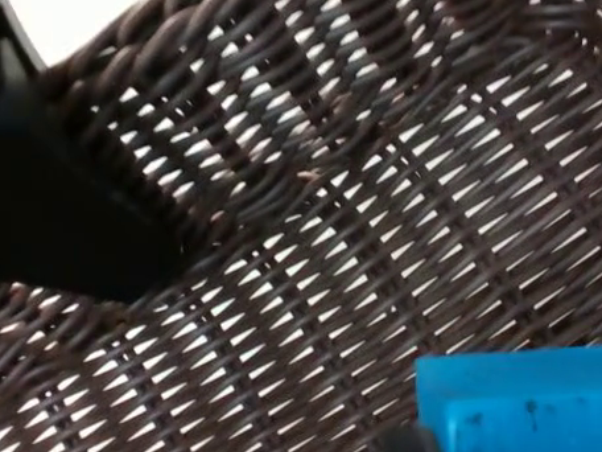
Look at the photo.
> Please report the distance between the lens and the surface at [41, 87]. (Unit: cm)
about 17.9 cm
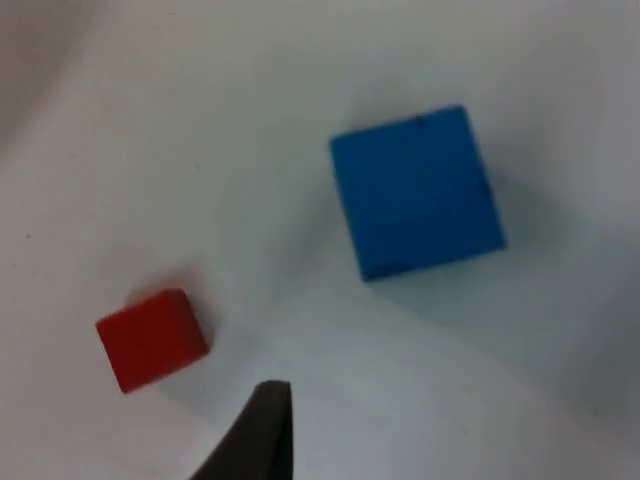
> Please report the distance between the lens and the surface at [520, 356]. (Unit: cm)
about 24.8 cm
